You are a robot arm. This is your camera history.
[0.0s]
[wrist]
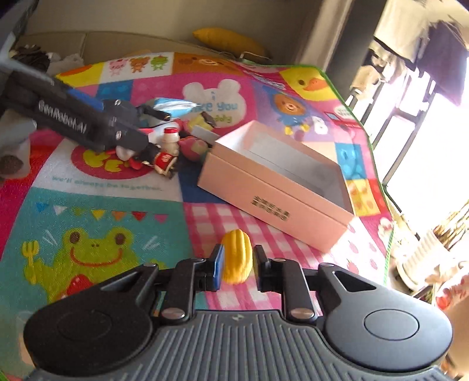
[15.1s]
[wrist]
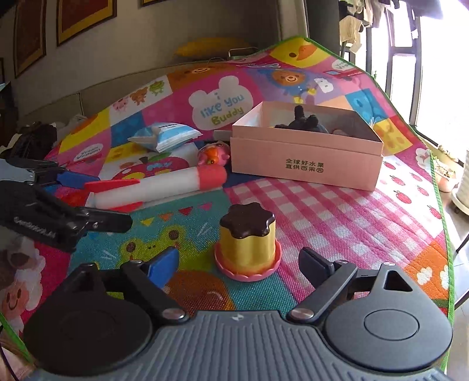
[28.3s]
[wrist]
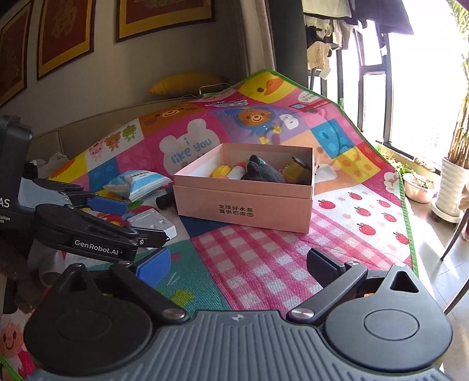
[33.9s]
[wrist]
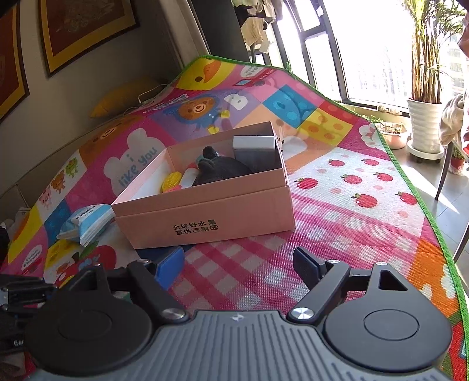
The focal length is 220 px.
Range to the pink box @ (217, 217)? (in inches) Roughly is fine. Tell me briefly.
Estimated at 8 inches.
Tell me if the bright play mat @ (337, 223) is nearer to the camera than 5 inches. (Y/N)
N
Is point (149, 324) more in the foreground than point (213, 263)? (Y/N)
Y
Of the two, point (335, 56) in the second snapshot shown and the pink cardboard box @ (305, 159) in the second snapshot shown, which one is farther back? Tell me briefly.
Point (335, 56) in the second snapshot shown is further.
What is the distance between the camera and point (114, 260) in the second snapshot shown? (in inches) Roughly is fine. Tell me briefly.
Looks like 7 inches.
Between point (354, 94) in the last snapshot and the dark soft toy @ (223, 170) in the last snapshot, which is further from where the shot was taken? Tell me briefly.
It's point (354, 94) in the last snapshot.
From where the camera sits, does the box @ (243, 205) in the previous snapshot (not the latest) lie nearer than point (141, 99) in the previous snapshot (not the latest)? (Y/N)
Y
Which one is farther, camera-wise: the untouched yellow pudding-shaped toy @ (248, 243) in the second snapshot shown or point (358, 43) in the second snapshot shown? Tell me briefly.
Point (358, 43) in the second snapshot shown is farther.
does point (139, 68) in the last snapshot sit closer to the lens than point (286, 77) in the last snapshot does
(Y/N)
N
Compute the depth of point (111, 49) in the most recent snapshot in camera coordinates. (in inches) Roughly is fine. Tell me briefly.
The camera is 37 inches from point (111, 49) in the most recent snapshot.
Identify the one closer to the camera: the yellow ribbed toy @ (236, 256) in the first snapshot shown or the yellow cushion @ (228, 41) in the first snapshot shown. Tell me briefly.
It looks like the yellow ribbed toy is nearer.
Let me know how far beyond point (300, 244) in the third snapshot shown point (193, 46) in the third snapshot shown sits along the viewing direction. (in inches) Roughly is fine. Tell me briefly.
Close to 34 inches.
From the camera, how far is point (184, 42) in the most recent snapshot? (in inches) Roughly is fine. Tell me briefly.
It's roughly 23 inches from the lens.
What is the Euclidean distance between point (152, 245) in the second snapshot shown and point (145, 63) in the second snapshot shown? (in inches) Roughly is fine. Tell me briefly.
Approximately 57 inches.
